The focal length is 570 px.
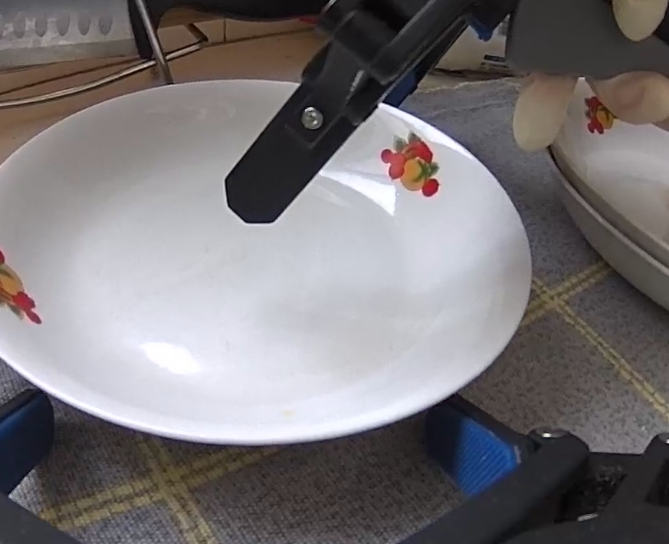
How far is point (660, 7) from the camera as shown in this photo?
14.0cm

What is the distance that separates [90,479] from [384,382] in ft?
0.267

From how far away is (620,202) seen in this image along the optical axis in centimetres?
24.7

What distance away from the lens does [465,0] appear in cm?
10.9

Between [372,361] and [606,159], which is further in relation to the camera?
[606,159]

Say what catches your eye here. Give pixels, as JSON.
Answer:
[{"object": "wire rack", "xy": [26, 0]}]

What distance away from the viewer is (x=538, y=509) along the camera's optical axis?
80 mm

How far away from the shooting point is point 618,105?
0.555 ft

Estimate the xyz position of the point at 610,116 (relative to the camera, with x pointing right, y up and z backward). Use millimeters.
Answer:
(154, 83, -282)

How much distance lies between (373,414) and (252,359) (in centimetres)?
5.5

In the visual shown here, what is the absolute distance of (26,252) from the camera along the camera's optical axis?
0.168 metres

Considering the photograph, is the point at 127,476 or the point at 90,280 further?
the point at 90,280

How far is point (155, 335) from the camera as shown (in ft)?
0.540

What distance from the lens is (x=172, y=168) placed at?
223 millimetres

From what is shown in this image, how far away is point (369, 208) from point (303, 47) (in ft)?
0.666

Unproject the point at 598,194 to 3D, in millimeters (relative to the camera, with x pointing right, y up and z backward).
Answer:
(96, 27, -191)

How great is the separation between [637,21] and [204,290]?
162 mm

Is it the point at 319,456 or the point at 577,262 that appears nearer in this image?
the point at 319,456
